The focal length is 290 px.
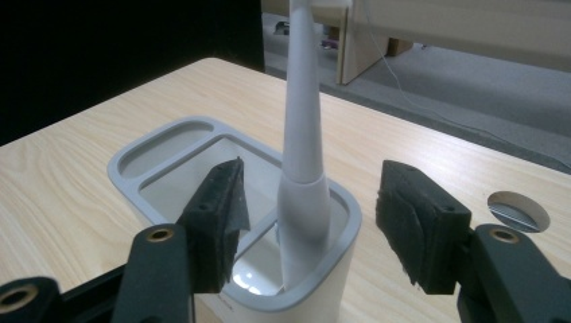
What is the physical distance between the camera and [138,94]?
1.542 ft

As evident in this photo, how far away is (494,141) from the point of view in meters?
1.392

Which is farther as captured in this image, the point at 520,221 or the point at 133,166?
the point at 520,221

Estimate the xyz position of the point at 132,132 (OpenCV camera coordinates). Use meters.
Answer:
(-0.205, -0.039, 0.393)

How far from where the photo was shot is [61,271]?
24.7 centimetres

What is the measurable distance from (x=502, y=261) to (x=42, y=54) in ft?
2.927

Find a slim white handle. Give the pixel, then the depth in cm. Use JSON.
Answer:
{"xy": [302, 135], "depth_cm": 8.7}

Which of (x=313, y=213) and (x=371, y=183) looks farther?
(x=371, y=183)

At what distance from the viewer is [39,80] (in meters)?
0.676

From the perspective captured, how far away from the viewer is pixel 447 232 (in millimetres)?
70

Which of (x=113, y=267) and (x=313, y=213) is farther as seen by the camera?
(x=113, y=267)

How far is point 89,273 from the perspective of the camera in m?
0.245

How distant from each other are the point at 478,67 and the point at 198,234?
7.843 ft

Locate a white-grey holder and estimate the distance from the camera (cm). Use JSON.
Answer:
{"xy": [133, 164], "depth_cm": 18.2}

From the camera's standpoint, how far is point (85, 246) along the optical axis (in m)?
0.263

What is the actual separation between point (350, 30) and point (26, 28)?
1.403 meters

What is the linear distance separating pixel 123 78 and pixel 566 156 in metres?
1.792

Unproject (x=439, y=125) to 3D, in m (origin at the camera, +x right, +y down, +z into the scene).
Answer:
(0.796, -0.183, 1.499)

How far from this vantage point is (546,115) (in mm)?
1534
